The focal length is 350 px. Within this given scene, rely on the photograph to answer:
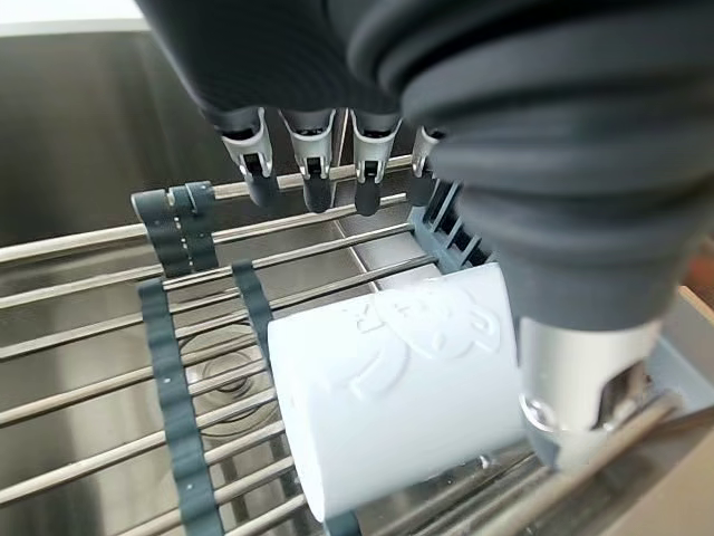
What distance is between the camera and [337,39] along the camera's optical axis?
0.197ft

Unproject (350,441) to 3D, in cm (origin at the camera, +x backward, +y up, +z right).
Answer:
(-11.3, -5.0, -0.3)

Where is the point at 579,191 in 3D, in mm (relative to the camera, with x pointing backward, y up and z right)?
(-45, 12, 28)

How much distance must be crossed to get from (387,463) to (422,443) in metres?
0.014

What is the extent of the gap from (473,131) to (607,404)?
0.054 metres

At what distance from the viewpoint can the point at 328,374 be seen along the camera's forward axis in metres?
0.119

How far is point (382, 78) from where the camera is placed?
2.35 inches

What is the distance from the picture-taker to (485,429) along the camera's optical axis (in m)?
0.126

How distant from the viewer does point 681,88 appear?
39 millimetres

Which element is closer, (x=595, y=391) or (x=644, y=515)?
(x=595, y=391)

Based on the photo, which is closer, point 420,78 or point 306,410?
point 420,78

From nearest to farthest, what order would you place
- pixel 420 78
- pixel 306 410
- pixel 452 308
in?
pixel 420 78
pixel 306 410
pixel 452 308

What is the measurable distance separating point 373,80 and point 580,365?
2.44 inches

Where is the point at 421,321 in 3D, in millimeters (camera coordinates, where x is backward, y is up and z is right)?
(-134, -13, 23)

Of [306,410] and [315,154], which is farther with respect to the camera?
[315,154]

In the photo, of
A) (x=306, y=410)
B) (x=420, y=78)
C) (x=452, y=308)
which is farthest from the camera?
(x=452, y=308)

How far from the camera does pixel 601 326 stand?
2.15 inches

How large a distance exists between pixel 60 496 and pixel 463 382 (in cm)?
18.5

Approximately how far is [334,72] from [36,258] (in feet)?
0.595

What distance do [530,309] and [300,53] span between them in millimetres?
64

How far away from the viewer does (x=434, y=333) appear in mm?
131

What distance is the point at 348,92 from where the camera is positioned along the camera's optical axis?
0.080m

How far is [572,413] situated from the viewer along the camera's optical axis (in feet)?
0.213
